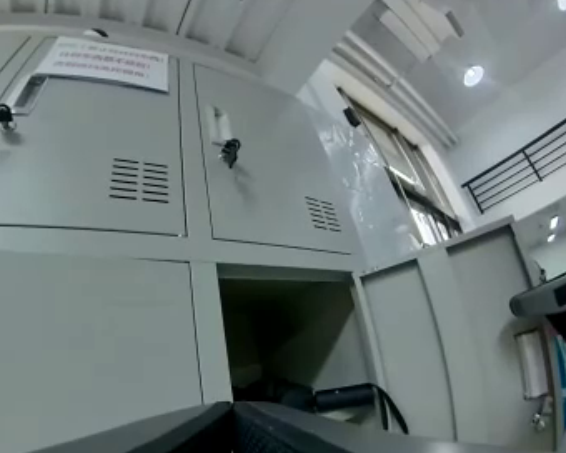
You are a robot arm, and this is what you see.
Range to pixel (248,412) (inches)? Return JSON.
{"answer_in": 3.2}
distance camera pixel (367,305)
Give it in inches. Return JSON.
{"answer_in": 15.1}
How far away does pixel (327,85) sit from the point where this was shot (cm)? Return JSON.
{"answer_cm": 254.0}
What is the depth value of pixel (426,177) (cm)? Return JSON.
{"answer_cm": 461.8}
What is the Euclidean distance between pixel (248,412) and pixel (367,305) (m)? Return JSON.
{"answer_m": 0.340}
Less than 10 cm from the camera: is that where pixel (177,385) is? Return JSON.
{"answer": false}
